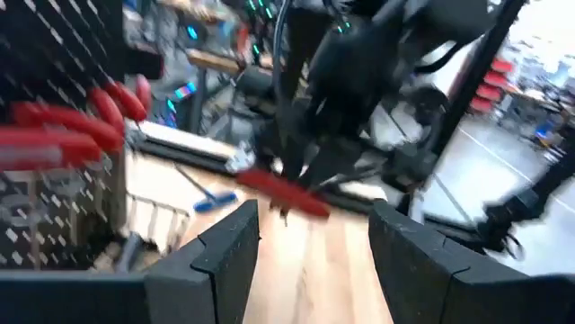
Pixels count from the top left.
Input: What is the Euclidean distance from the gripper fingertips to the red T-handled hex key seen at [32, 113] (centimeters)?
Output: 22.6 cm
